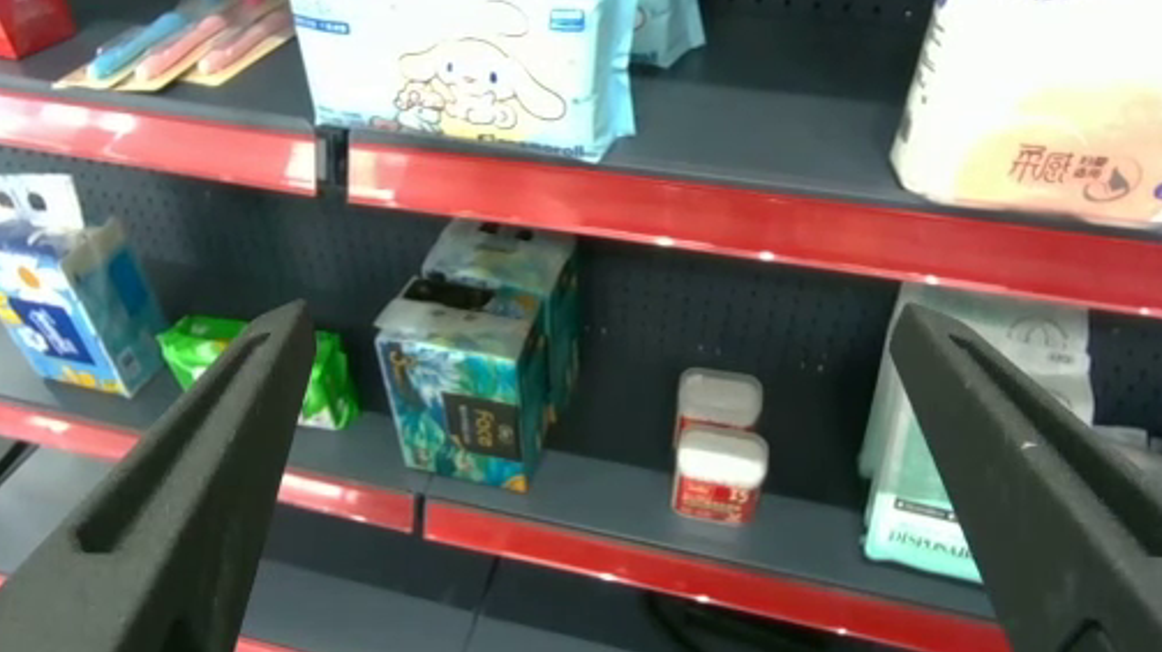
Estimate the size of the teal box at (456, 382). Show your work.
Physical size ~ 15.1 cm
Edges: (384, 373), (544, 395)
Size in the image = sqrt((544 - 384)**2 + (395 - 373)**2) = 162 px
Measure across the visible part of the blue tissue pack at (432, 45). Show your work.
Physical size ~ 20.5 cm
Edges: (298, 34), (627, 61)
Size in the image = sqrt((627 - 298)**2 + (61 - 34)**2) = 330 px
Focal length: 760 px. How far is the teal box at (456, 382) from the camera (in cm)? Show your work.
Distance = focal length * physical size / size in the image = 760 * 15.1 / 162 = 70.8 cm
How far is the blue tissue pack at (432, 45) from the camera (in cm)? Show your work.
Distance = focal length * physical size / size in the image = 760 * 20.5 / 330 = 47.2 cm
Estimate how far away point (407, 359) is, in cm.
67.3
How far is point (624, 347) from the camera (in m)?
0.90
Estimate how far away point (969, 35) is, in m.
0.39
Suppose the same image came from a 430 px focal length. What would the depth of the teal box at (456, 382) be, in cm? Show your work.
Distance = focal length * physical size / size in the image = 430 * 15.1 / 162 = 40.1 cm
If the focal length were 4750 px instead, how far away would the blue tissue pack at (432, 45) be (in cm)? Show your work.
Distance = focal length * physical size / size in the image = 4750 * 20.5 / 330 = 295.1 cm
